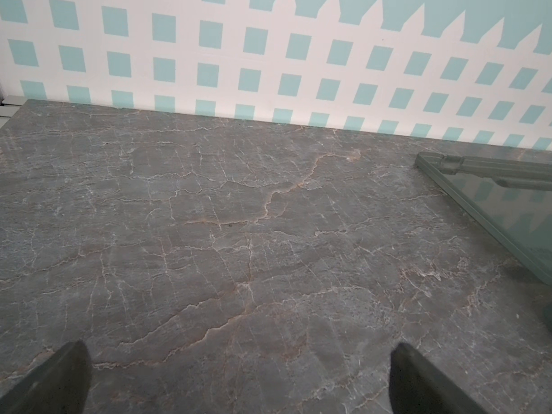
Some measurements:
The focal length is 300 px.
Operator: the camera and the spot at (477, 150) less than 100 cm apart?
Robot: yep
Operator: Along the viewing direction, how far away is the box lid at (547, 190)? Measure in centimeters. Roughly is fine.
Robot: The depth is 45 cm.
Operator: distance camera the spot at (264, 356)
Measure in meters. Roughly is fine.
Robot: That's 0.21 m.
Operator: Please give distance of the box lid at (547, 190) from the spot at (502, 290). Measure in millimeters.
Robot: Straight line: 229 mm.
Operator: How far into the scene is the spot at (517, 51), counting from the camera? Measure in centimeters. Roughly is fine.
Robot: Looks like 48 cm.
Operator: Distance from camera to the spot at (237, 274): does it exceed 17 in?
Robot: nope
